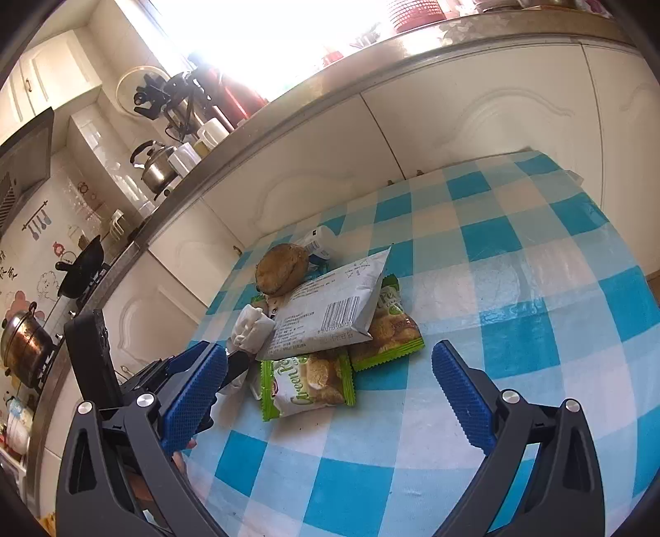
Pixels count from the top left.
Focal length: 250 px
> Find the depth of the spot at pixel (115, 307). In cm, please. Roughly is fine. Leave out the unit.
59
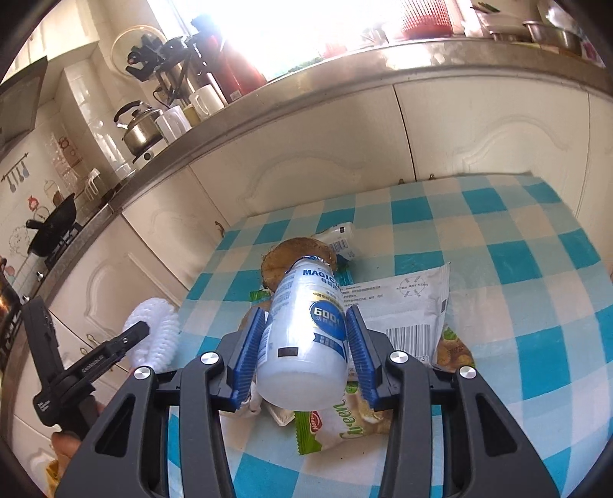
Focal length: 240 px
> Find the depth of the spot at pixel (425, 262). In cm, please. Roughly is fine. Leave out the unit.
23
